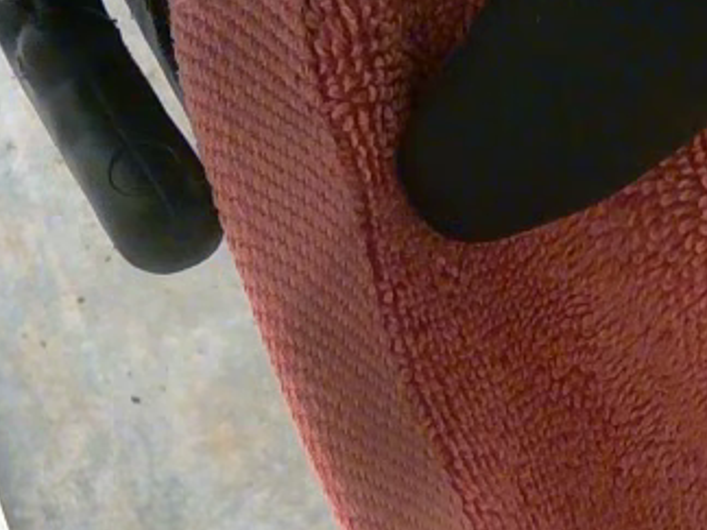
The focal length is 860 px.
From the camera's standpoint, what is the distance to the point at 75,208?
2.322 feet

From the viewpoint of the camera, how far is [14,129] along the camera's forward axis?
0.73 metres

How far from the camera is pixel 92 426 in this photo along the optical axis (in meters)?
0.67

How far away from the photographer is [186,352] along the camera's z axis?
671mm

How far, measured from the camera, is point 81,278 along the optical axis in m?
0.69

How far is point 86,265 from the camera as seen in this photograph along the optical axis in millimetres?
696

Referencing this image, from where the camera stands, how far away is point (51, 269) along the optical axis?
2.295 feet

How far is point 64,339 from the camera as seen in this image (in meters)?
0.69

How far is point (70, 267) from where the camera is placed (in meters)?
0.70
